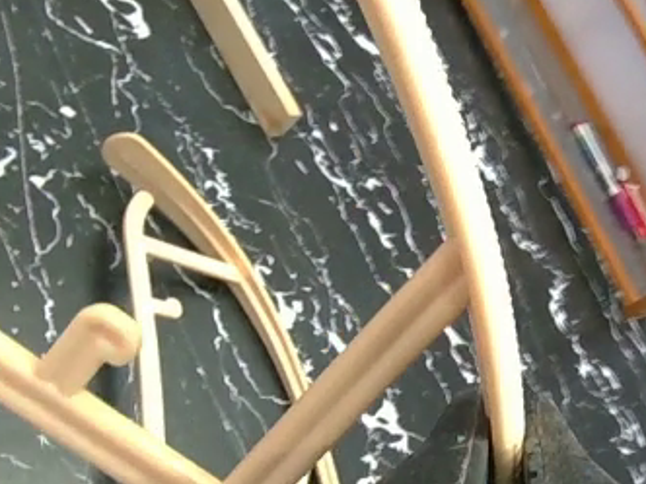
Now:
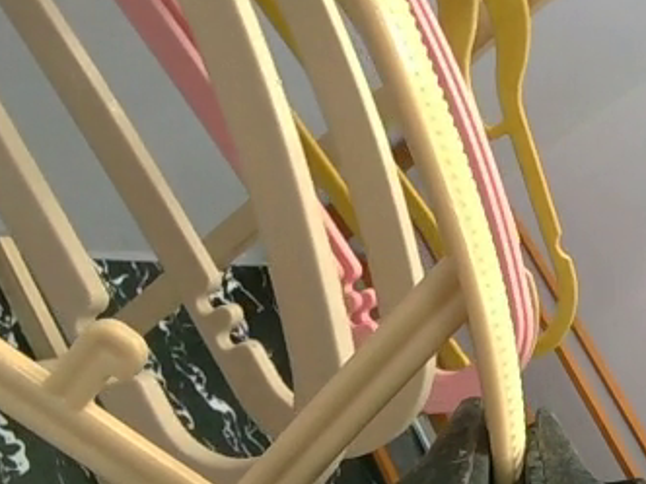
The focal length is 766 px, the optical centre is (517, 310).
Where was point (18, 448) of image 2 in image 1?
[133, 8]
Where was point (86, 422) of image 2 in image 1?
moved
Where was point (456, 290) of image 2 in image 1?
moved
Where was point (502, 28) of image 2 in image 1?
out of view
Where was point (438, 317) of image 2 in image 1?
moved
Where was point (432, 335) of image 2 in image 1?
moved
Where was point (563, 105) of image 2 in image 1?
out of view
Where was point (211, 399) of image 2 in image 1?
[357, 36]
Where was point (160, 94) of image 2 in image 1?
out of view
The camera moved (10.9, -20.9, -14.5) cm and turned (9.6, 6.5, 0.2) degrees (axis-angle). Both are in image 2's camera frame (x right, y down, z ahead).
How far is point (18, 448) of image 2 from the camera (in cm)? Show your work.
Match in image 1: (133, 8)
Lens distortion: too large to triangulate
Depth ≈ 58.2 cm
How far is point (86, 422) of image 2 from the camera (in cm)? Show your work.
Match in image 1: it moved, so can't triangulate
Depth ≈ 12.8 cm
